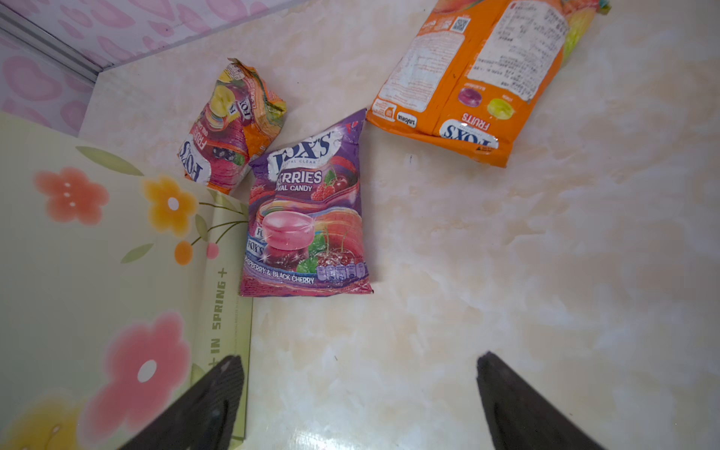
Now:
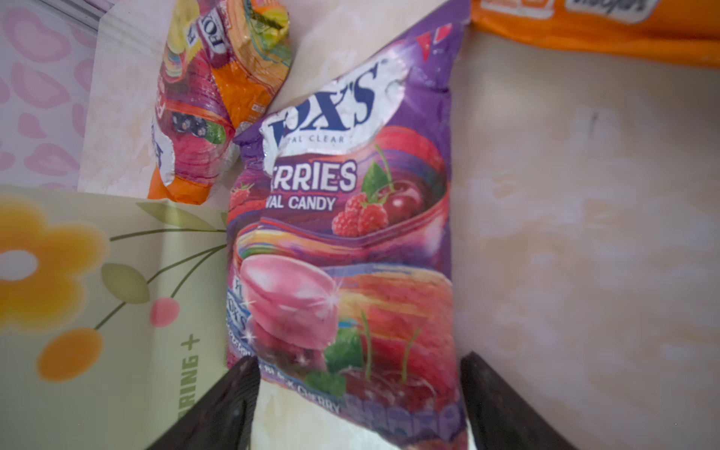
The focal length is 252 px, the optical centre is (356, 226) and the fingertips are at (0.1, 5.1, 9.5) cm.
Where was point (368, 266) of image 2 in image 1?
[326, 210]
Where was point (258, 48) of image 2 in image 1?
[269, 118]
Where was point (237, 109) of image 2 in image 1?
[253, 147]
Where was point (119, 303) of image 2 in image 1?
[199, 236]
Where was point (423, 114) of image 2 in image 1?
[348, 152]
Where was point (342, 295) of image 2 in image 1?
[316, 222]
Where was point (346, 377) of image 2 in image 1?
[317, 257]
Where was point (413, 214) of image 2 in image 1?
[344, 188]
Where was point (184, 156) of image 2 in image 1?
[218, 171]
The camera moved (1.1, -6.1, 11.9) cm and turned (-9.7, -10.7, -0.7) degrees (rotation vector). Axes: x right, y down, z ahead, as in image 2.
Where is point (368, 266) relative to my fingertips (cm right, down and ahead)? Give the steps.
Match in image 1: (326, 210)
Lens distortion: small
Without the rotation = (326, 210) rotated by (9.7, 10.7, 0.7) degrees = (374, 166)
Parallax in y = 166 - 266 = -100 px
Pixels from centre = 166 - 226 = -60 px
Depth = (focal length * move down - pixels from centre * move ahead) / parallax = (252 * (-6.1) - (-60) * 11.9) / (-100) = (-1537.2 - (-714)) / (-100) = -823.2 / (-100) = 8.2 cm
Right of the camera = (x - centre x) * depth / focal length = (368 - 356) * 8.2 / 252 = 0.4 cm
Down from the camera = (y - centre y) * depth / focal length = (266 - 226) * 8.2 / 252 = 1.3 cm
Offset = (right, down, depth) - fingertips = (0.4, 1.3, 8.2) - (0.1, 5.1, 9.5) = (0.3, -3.8, -1.3) cm
Between the fingers? no
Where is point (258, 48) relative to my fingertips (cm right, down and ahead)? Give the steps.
Match in image 1: (269, 118)
Lens distortion: small
Without the rotation = (269, 118) rotated by (9.7, 10.7, 0.7) degrees = (315, 69)
Parallax in x = 315 - 258 = 57 px
Pixels from centre = 315 - 356 = -41 px
Depth = (focal length * move right - pixels from centre * move ahead) / parallax = (252 * 1.1 - (-41) * 11.9) / 57 = (277.2 - (-487.9)) / 57 = 765.1 / 57 = 13.4 cm
Right of the camera: about -5.2 cm
Down from the camera: about -8.8 cm
Offset = (right, down, depth) - fingertips = (-5.2, -8.8, 13.4) - (0.1, 5.1, 9.5) = (-5.3, -13.9, 3.9) cm
Between the fingers? no
